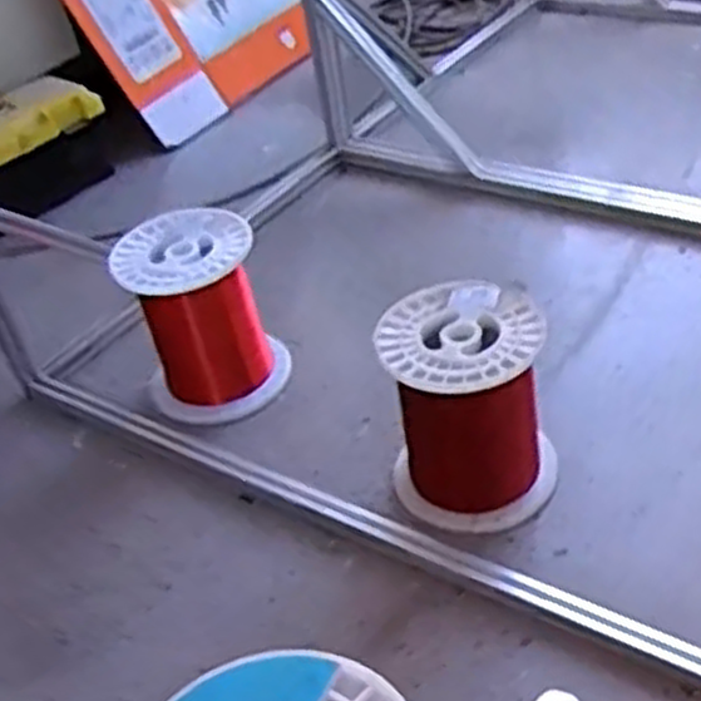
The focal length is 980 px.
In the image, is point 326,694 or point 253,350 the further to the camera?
point 253,350

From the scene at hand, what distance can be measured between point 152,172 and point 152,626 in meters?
1.151

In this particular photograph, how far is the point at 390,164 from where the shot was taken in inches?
73.79

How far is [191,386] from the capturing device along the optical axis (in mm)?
1420

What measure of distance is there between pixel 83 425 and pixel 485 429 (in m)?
0.595

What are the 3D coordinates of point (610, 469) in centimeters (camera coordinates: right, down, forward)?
(33.5, 15.4, 123.6)

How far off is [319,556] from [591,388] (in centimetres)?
47.6

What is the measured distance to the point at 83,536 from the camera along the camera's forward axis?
123.6cm

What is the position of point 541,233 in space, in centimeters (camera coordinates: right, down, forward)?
(32.0, -19.1, 165.1)

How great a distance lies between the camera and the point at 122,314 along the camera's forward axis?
158.1cm

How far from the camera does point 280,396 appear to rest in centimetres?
143.8

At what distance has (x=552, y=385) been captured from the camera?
1.370 m

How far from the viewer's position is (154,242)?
137.0 cm

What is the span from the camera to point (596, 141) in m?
1.857

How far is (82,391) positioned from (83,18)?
0.922 meters

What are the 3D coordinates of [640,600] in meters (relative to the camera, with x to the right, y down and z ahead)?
(0.330, 0.284, 1.073)

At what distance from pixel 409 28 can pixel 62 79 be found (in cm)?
82.3

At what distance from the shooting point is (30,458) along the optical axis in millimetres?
1359

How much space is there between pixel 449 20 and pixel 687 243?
43.36 inches

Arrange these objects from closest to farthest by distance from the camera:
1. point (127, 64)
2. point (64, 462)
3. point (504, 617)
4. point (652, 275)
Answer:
point (504, 617) → point (64, 462) → point (652, 275) → point (127, 64)

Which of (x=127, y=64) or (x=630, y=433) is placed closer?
(x=630, y=433)

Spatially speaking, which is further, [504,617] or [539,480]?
[539,480]

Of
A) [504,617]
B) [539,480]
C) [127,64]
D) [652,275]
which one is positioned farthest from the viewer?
[127,64]
